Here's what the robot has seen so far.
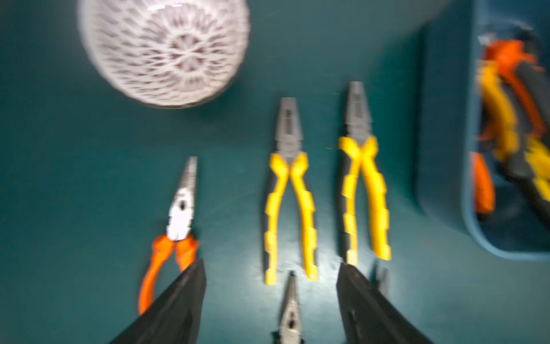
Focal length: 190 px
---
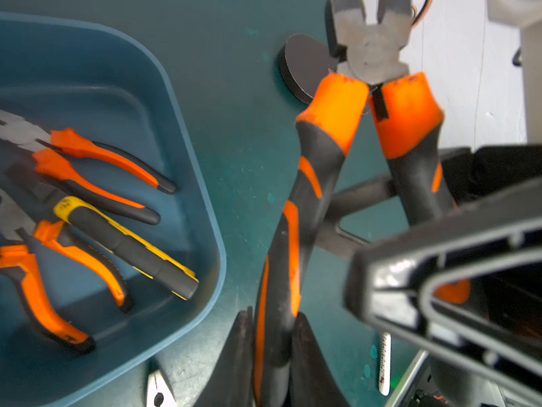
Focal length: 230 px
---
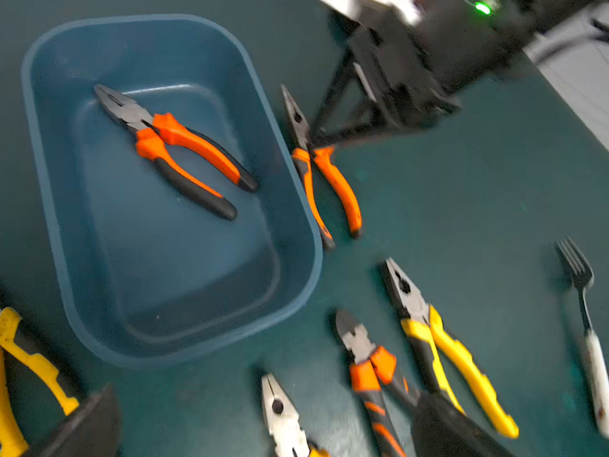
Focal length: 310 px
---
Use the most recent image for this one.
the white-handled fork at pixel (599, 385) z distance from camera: 33.3 centimeters
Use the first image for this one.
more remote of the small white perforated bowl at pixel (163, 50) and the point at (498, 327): the point at (498, 327)
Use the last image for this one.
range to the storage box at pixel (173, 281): 24.0 centimeters
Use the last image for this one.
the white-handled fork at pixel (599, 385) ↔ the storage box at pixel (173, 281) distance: 40.9 centimeters
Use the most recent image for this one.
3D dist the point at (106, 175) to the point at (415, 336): 29.7 centimeters
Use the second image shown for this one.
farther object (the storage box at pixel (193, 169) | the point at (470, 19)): the point at (470, 19)
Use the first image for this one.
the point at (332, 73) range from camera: 20.7 centimeters
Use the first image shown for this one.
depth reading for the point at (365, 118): 19.7 centimeters
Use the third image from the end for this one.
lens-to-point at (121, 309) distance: 19.7 centimeters
